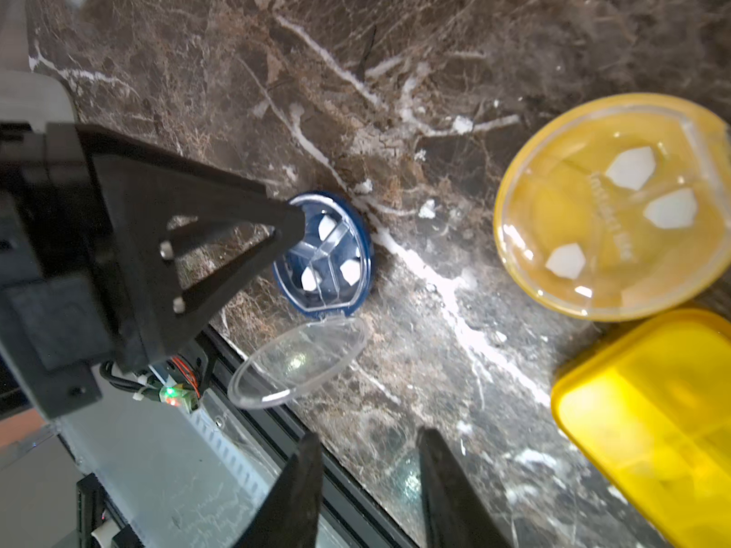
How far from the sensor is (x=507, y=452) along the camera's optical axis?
171 millimetres

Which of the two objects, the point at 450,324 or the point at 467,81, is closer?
the point at 467,81

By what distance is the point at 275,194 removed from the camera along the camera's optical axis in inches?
8.13

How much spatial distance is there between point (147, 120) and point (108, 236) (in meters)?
0.214

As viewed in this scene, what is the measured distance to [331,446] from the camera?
0.794 ft

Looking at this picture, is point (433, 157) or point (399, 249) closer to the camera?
point (433, 157)

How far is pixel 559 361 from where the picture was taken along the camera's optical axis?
0.480ft

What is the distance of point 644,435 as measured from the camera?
11.7 centimetres

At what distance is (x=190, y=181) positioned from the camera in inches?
4.26

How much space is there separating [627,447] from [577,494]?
0.056 metres

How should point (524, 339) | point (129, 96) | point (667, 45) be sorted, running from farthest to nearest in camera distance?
point (129, 96) > point (524, 339) > point (667, 45)

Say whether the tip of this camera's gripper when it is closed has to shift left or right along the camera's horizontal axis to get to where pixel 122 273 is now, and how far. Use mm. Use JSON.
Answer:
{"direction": "left", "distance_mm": 78}

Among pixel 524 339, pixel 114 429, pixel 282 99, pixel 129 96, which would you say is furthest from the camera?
pixel 114 429

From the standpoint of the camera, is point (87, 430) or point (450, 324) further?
point (87, 430)

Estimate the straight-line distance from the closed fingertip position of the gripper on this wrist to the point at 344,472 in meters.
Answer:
0.175

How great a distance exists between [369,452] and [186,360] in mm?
185

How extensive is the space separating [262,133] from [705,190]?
213mm

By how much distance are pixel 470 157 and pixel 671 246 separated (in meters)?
0.081

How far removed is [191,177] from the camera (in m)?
0.109

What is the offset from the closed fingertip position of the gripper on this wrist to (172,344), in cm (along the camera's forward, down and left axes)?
(2.1, -2.6, 7.5)

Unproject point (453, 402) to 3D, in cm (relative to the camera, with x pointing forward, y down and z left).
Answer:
(18.0, 7.0, -5.2)

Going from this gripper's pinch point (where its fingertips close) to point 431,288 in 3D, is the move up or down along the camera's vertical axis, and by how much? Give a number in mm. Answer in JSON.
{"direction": "up", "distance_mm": 42}

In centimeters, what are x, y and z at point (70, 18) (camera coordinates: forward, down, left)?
(27.1, -20.8, 25.8)

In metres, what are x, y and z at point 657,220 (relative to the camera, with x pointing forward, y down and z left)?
(0.109, -0.018, -0.106)

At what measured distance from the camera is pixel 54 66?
0.304 meters

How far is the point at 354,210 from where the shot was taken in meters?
0.180

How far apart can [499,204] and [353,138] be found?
8.7 centimetres
